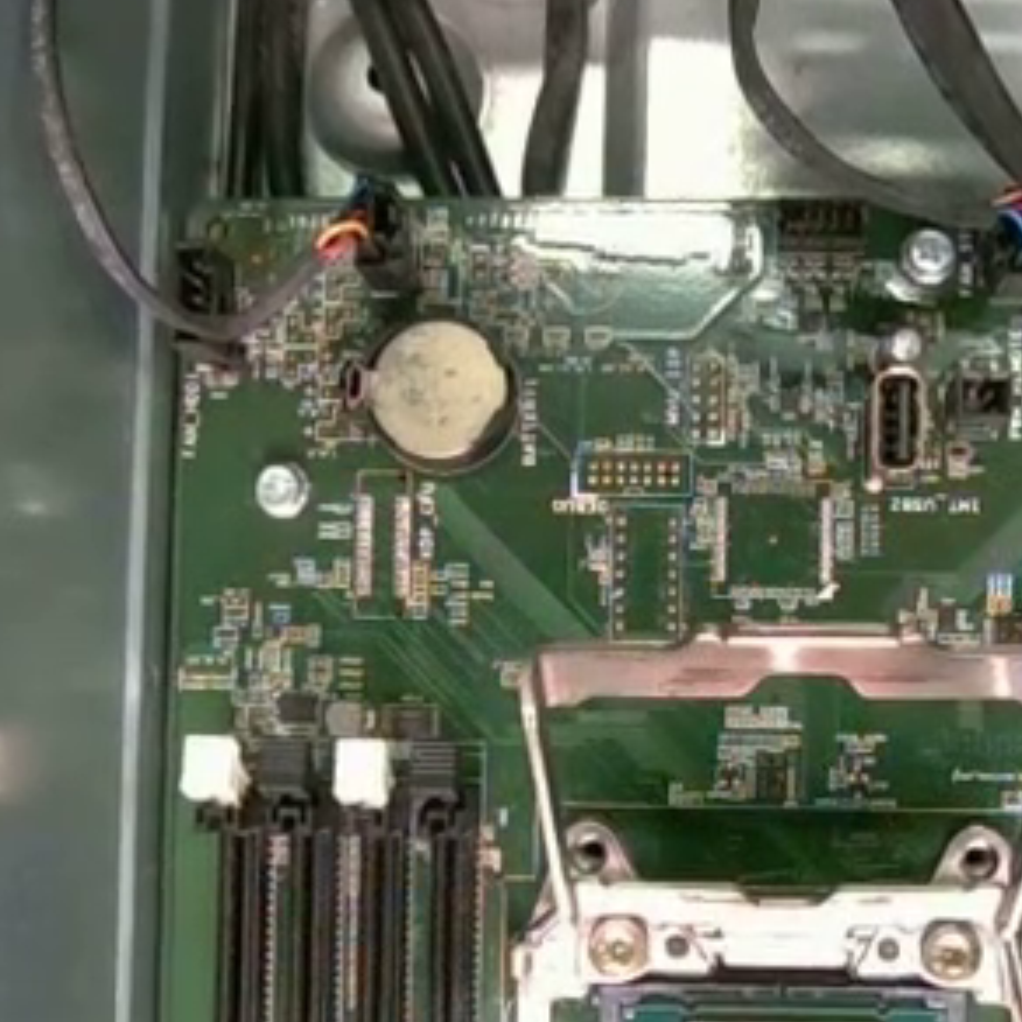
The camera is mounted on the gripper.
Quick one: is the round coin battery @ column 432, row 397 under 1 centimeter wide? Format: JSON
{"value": false}
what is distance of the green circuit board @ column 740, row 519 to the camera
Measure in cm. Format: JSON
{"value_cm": 20.3}
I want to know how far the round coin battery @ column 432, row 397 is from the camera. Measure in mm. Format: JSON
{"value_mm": 199}
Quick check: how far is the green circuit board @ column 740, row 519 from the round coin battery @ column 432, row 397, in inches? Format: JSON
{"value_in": 1.9}
